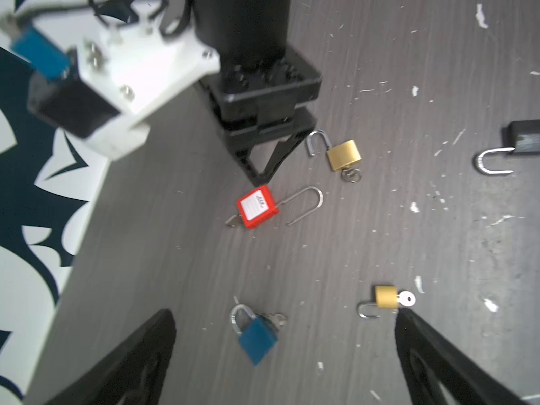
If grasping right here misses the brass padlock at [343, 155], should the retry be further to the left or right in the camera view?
right
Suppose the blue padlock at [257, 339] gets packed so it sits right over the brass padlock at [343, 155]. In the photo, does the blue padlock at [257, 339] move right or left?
right
